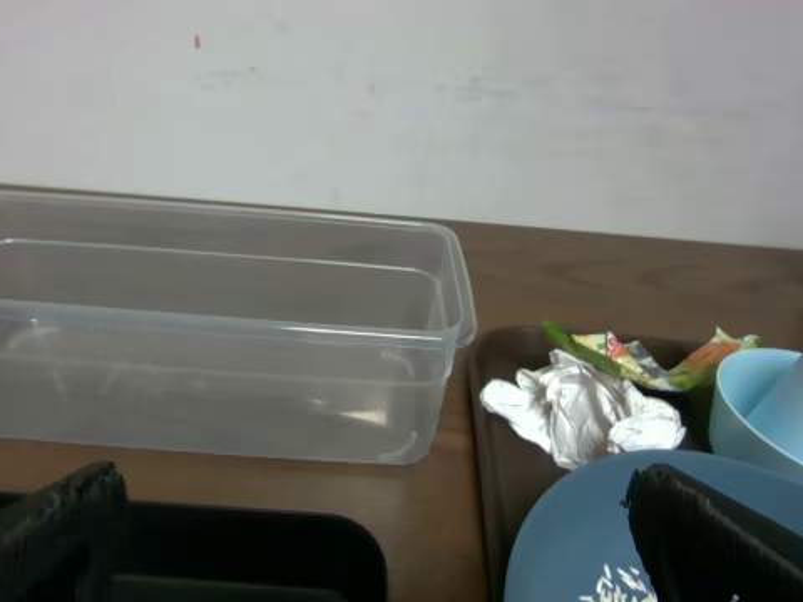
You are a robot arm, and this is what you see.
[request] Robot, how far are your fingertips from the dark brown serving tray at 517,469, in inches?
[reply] 9.4 inches
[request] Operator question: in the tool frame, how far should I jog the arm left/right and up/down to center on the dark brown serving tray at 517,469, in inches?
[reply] right by 3.2 inches / down by 5.9 inches
